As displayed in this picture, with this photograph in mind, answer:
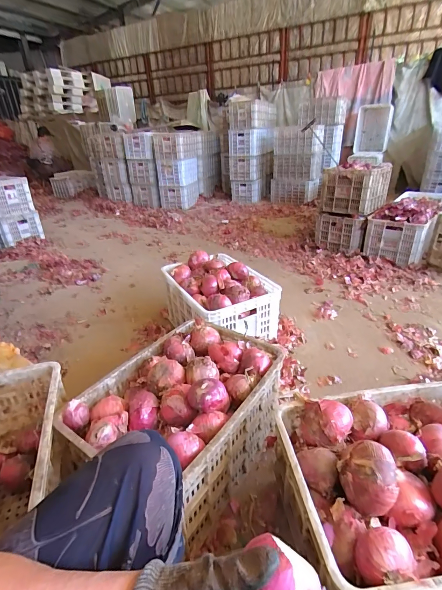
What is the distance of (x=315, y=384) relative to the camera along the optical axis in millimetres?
1170

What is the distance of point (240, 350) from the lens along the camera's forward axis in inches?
35.65

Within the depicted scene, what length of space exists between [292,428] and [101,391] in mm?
495

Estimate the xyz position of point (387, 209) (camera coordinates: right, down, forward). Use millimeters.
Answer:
(1105, -568, 2047)

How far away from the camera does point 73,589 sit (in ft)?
0.971

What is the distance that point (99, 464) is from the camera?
396 millimetres

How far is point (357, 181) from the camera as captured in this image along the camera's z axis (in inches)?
80.59

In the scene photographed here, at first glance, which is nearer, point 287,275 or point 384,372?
point 384,372

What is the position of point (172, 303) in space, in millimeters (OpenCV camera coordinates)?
(-225, 38, 1428)

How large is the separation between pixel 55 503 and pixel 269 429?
0.699 m

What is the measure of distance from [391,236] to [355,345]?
102.2cm

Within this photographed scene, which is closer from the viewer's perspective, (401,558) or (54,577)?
(54,577)

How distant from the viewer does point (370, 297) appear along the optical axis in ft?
5.604

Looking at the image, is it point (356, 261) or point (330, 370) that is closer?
point (330, 370)

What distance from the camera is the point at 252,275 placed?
53.31 inches

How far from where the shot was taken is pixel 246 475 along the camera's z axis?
33.18 inches

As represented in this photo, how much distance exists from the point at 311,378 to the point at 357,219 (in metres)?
1.343

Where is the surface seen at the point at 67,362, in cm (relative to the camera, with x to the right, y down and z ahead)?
(-68.5, 29.9, 138.1)

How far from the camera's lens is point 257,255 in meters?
2.330

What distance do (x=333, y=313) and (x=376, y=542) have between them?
1.159m

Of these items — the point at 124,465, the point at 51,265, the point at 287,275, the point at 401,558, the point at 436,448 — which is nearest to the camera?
the point at 124,465

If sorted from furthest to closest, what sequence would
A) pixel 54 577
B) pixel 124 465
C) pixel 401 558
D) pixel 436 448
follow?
pixel 436 448 > pixel 401 558 > pixel 124 465 > pixel 54 577

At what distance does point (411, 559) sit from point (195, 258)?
3.972 ft
